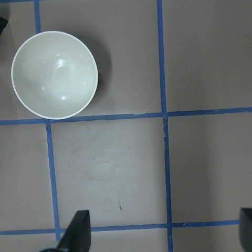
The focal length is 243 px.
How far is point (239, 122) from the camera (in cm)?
49.4
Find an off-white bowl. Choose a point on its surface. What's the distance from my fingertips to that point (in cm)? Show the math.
Where the fingertips would meet: at (163, 214), depth ≈ 16.0 cm
Off-white bowl: at (55, 74), depth ≈ 48.5 cm
Ahead = object depth − fingertip depth = 48.5 − 16.0 = 32.5 cm
Right of the fingertips ≈ -18.9 cm
Down from the fingertips ≈ -16.3 cm
Distance = √(ahead² + right² + down²) = √(32.5² + (-18.9)² + (-16.3)²) = 41.0 cm
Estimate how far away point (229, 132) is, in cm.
49.7
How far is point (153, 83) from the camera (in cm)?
48.8
